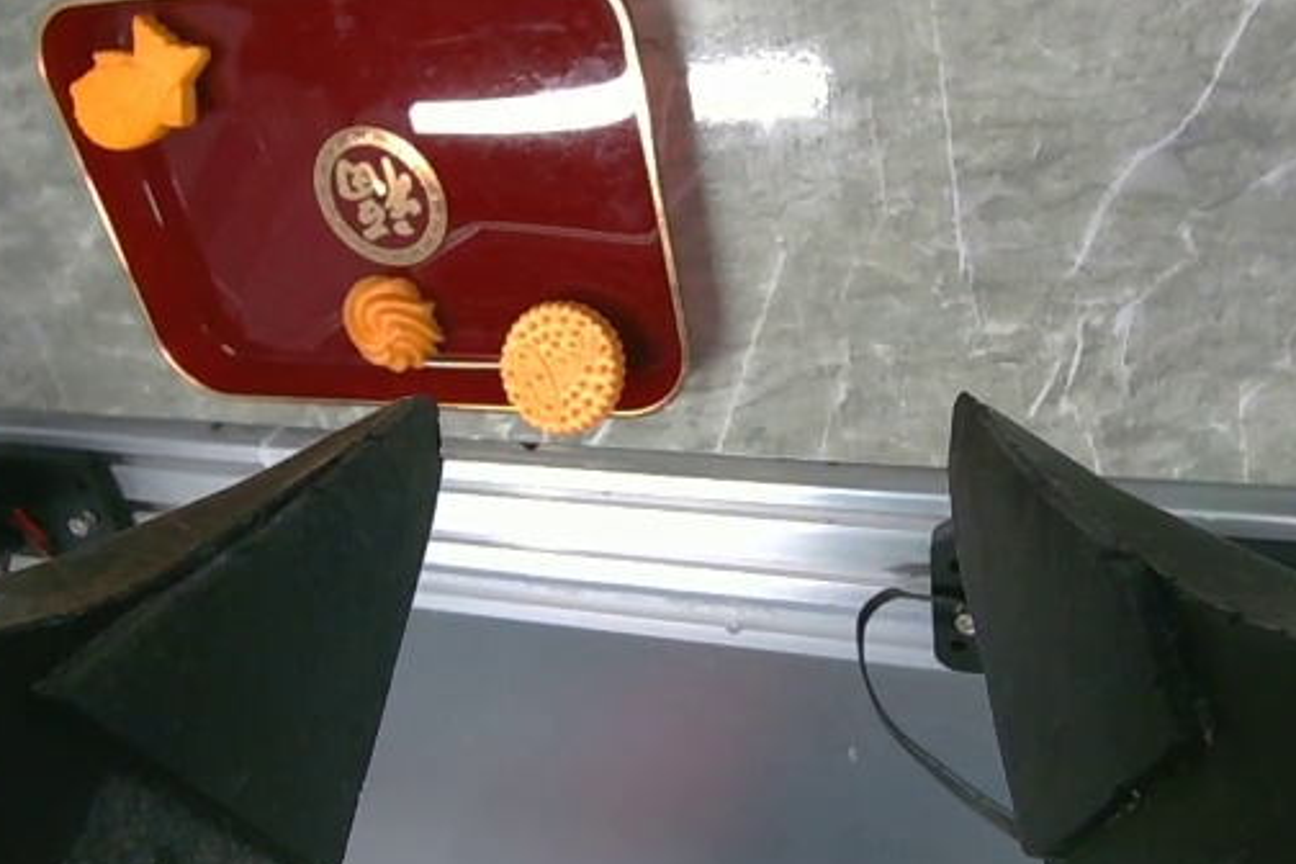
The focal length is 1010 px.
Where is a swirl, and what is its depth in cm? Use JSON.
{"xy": [397, 320], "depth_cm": 39.0}
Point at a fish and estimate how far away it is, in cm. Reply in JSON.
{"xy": [140, 86], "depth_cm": 36.8}
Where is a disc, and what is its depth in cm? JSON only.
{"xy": [384, 194], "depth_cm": 37.6}
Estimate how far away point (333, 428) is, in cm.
44.9
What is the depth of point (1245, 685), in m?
0.063
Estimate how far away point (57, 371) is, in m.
0.485
